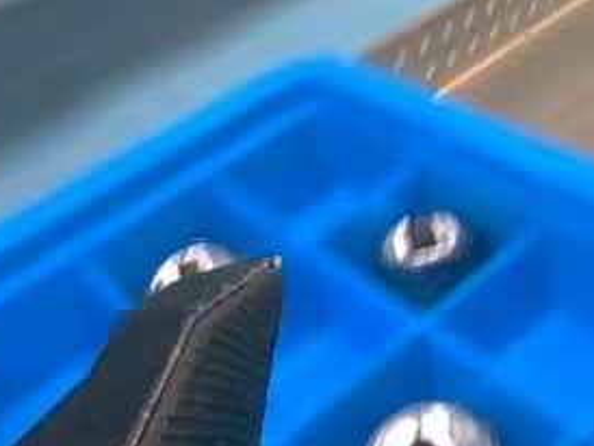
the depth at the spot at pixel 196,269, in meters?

0.295 m from the camera.

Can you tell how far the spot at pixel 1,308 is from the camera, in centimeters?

Roughly 28.0 cm.

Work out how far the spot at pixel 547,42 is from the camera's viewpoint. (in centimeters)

41.6 cm from the camera.

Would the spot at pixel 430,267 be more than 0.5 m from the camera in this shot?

no

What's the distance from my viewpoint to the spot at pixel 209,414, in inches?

Depth: 3.2 in.

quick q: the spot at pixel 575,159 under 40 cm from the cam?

yes

